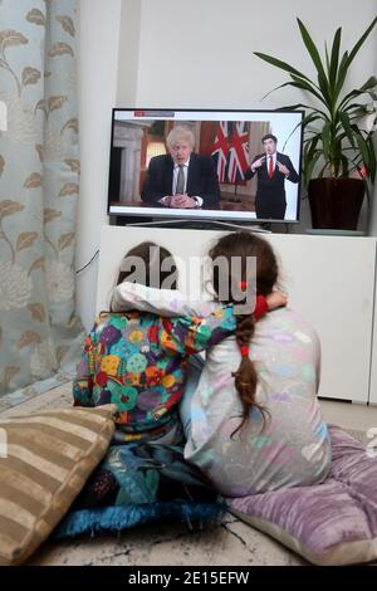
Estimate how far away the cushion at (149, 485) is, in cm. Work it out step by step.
Opposite edges: (59, 524), (224, 509)
Real span ≈ 30.4 cm
Span in the image = √((224 - 59)² + (524 - 509)²) = 166 px
Focal length ≈ 490 px
Distance = focal length · real span / span in the image = 490 · 30.4 / 166 = 89.7 cm
